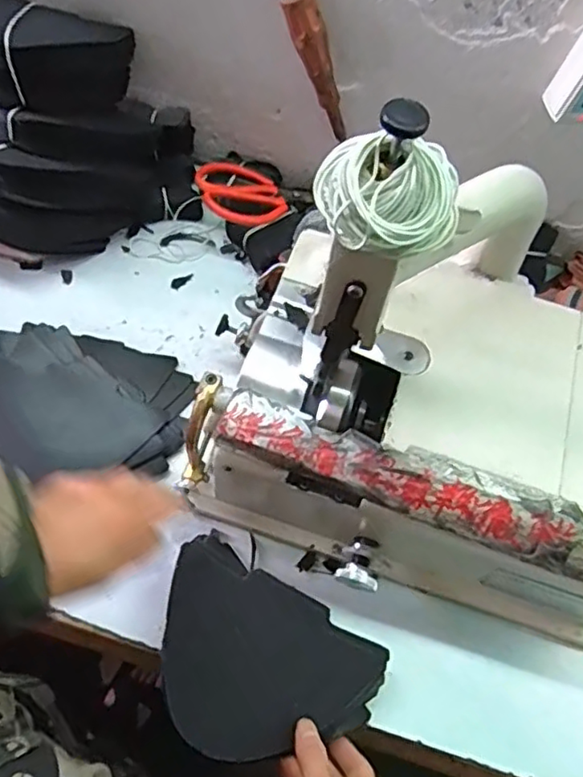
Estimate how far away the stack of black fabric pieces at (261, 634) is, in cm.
50.4
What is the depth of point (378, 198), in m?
0.30
